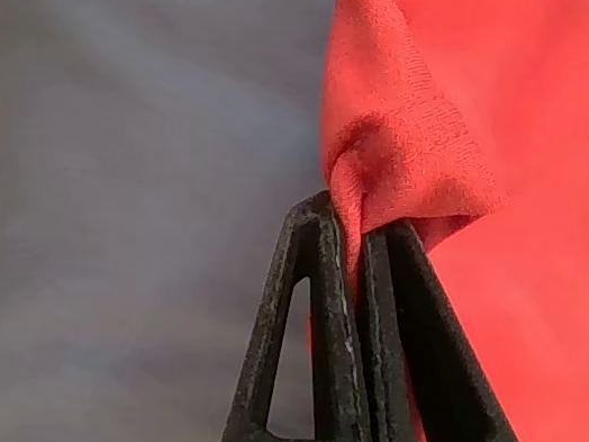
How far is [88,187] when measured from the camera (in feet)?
0.610

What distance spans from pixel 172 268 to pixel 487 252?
0.077m

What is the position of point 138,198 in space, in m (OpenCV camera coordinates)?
(-0.039, -0.006, 0.185)

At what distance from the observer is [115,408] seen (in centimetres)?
18.2

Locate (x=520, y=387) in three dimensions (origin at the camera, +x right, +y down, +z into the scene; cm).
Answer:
(5.2, 3.8, 16.7)

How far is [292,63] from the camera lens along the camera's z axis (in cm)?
18.8

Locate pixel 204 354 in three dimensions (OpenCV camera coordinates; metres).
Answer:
(-0.023, 0.034, 0.183)

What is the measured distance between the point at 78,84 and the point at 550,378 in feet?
0.447

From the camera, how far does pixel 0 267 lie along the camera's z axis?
0.613 ft

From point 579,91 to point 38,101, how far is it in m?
0.136

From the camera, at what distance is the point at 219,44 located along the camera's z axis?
0.187m

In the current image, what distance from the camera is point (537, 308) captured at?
0.562 ft

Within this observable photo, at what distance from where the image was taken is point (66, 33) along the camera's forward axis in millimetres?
191

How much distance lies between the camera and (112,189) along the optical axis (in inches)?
7.30

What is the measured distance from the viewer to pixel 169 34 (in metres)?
0.188

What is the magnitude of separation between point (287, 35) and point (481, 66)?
0.160 ft
